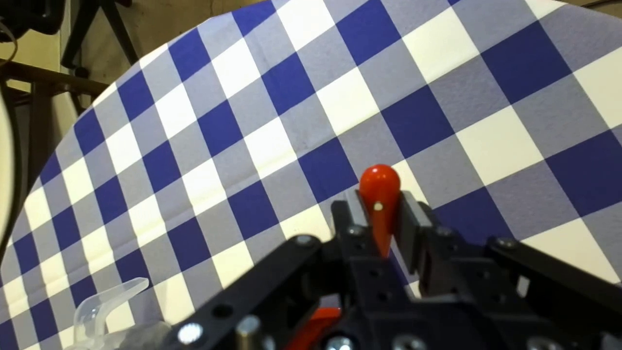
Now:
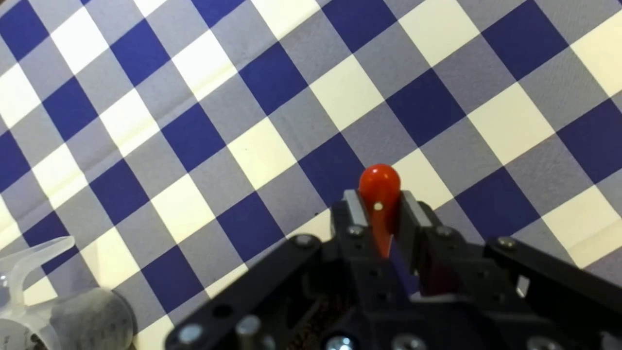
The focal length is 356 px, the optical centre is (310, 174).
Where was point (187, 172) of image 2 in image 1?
[243, 239]
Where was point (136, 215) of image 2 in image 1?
[198, 265]
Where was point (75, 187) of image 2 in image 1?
[157, 232]
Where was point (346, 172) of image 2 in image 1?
hidden
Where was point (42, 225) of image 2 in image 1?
[129, 258]
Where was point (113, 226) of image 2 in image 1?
[180, 272]
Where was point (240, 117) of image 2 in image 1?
[294, 200]
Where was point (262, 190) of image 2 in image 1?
hidden
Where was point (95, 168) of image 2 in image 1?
[173, 220]
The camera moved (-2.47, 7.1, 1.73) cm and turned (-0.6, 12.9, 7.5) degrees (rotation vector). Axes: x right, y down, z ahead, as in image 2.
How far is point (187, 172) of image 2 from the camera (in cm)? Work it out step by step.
Same point in image 1: (243, 239)
Lens distortion: small
Corrected for the turn = (243, 239) rotated by (0.6, -12.9, -7.5) degrees = (165, 254)
Parallax in y = 254 - 172 = 82 px
Pixels from centre = 254 - 174 = 80 px
Depth = (focal length · move down - pixels from centre · move ahead) / parallax = (356 · 7.1 - 80 · 1.73) / 82 = (2527.6 - 138.4) / 82 = 2389.2 / 82 = 29.1 cm
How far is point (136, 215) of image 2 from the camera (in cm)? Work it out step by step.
Same point in image 1: (198, 265)
Lens distortion: small
Corrected for the turn = (198, 265) rotated by (0.6, -12.9, -7.5) degrees = (117, 291)
Parallax in y = 291 - 215 = 76 px
Pixels from centre = 291 - 174 = 117 px
Depth = (focal length · move down - pixels from centre · move ahead) / parallax = (356 · 7.1 - 117 · 1.73) / 76 = (2527.6 - 202.41) / 76 = 2325.19 / 76 = 30.6 cm
